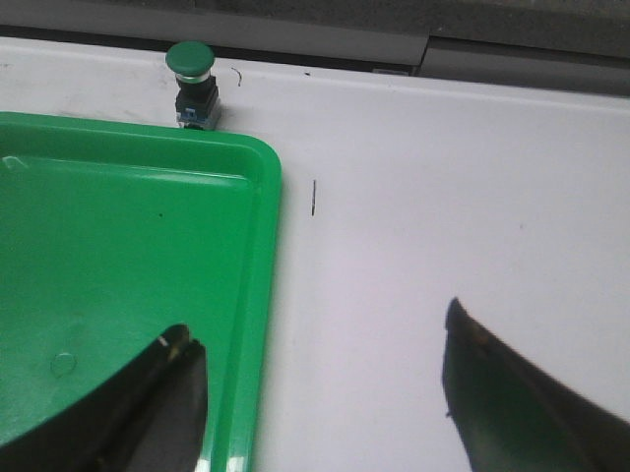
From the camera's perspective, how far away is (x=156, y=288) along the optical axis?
0.356 metres

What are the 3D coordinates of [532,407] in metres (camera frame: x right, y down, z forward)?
(0.033, 0.028, 0.074)

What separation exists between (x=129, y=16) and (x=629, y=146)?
505mm

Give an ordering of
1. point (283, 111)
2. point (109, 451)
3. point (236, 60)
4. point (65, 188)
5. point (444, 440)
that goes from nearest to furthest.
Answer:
1. point (109, 451)
2. point (444, 440)
3. point (65, 188)
4. point (283, 111)
5. point (236, 60)

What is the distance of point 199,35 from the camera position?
48.9cm

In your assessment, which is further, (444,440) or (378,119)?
(378,119)

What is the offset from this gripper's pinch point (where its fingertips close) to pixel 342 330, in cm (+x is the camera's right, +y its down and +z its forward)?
(1.9, 4.6, 23.7)

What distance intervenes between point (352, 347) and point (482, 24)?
31.5cm

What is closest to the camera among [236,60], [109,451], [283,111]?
[109,451]

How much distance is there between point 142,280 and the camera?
1.176ft

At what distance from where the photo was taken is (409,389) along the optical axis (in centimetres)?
33.5

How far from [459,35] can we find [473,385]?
1.420ft

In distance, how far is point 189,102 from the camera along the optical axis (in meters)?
0.414

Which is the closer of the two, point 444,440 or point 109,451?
point 109,451

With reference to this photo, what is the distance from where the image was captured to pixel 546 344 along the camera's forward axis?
0.362 meters

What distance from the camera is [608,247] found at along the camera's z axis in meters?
0.415

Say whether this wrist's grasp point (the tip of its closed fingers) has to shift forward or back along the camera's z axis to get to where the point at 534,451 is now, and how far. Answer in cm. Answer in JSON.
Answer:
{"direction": "back", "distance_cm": 4.5}

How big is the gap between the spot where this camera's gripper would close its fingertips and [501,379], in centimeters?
4.5

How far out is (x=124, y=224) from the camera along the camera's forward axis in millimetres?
383

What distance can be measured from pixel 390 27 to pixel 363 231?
19.9cm

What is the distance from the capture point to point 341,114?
0.474 meters

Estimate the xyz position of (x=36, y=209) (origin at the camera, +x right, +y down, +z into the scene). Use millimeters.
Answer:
(-215, -11, 383)

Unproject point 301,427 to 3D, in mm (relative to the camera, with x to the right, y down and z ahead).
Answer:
(-7, 131, 315)

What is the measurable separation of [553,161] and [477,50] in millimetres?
133

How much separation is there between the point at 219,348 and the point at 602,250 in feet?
1.069

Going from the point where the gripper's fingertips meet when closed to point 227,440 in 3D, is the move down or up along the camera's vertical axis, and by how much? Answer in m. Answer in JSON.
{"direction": "down", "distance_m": 0.093}

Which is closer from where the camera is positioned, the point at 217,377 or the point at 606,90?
the point at 217,377
